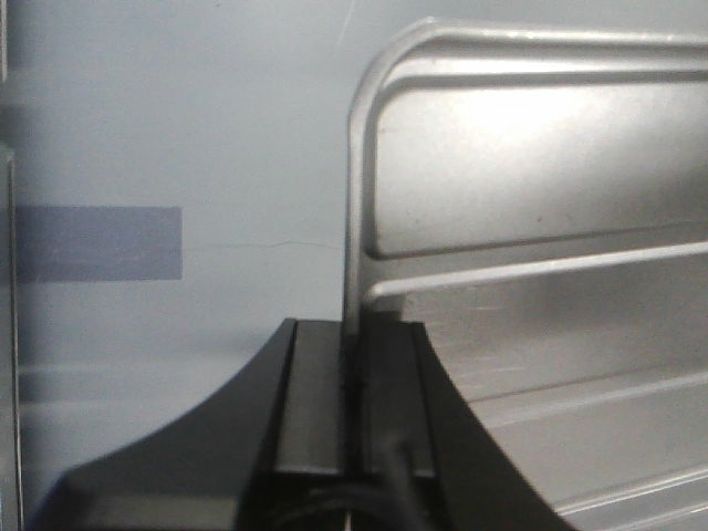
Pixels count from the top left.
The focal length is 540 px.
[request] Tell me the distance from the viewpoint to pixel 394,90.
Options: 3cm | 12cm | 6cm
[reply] 12cm
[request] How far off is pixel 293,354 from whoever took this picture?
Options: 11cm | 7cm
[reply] 11cm
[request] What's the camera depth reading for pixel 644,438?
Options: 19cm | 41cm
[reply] 19cm
